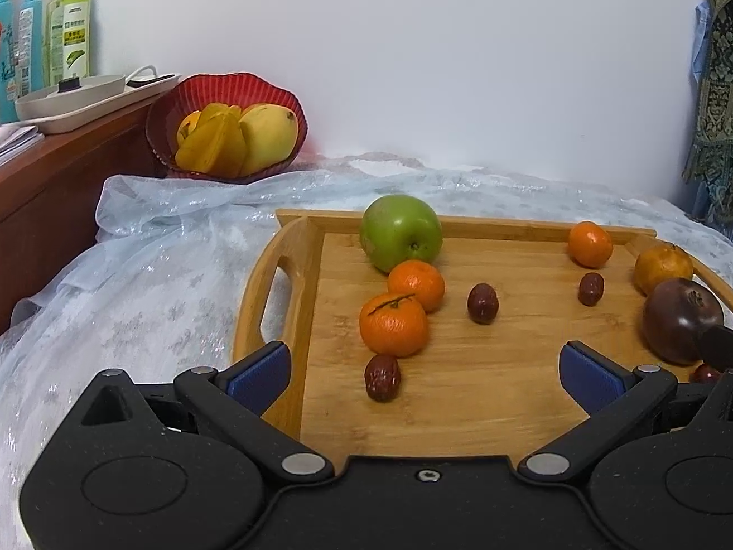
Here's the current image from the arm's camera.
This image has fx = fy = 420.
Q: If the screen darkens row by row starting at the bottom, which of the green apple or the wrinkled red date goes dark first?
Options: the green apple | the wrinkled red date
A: the wrinkled red date
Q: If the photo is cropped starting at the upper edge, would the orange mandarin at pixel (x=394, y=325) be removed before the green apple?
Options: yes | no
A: no
